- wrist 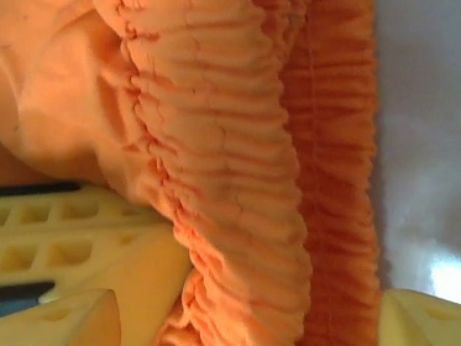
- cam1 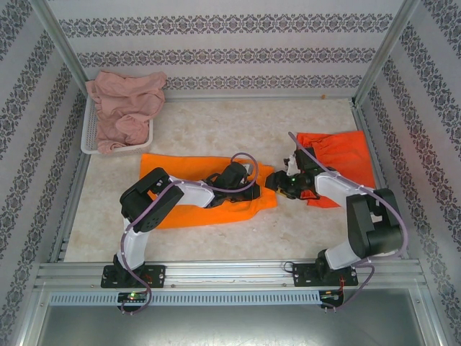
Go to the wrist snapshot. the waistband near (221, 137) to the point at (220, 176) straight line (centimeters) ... 0.8
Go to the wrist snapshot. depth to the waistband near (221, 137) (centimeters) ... 9.1
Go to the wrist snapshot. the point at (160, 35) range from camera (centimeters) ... 9.0
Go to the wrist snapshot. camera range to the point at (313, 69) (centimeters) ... 10.5
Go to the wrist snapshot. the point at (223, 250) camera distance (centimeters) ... 9.6
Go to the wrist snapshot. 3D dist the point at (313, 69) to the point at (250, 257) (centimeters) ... 4.2
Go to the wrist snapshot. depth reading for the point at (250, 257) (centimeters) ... 9.6
